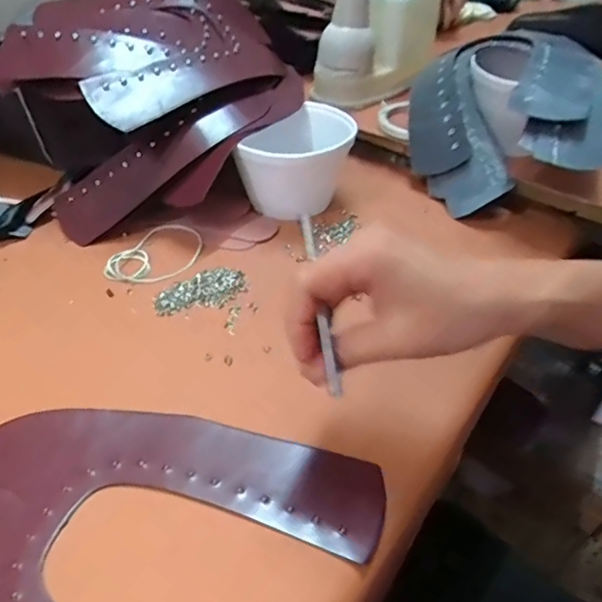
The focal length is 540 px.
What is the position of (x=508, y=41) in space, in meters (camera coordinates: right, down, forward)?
(0.239, -0.298, 0.655)

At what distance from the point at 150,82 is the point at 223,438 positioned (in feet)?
1.129

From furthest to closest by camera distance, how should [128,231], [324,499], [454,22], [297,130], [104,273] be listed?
[454,22]
[297,130]
[128,231]
[104,273]
[324,499]

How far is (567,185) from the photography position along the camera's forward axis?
52.3cm

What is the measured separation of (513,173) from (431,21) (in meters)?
0.372

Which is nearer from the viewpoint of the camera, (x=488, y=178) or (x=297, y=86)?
(x=488, y=178)

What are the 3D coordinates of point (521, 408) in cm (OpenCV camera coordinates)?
(39.4, 19.4, 97.0)

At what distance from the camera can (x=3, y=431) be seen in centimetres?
35.8

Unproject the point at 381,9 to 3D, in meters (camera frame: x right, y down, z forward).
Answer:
(0.093, -0.338, 0.657)

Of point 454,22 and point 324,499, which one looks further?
point 454,22

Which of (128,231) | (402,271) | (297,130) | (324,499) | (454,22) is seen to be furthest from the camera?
(454,22)

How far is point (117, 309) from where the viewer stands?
0.456 m

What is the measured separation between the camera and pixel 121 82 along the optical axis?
50.4 centimetres

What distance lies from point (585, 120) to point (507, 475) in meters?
0.707

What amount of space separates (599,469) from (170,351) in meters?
0.860

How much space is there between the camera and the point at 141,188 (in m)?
0.530

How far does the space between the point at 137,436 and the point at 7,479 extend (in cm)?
8.3

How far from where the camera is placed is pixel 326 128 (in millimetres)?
589

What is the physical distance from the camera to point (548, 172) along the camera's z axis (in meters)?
0.517

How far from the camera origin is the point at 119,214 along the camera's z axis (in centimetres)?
53.2

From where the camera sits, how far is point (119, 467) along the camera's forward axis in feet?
1.099

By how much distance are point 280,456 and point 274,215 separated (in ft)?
0.954

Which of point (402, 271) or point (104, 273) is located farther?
point (104, 273)
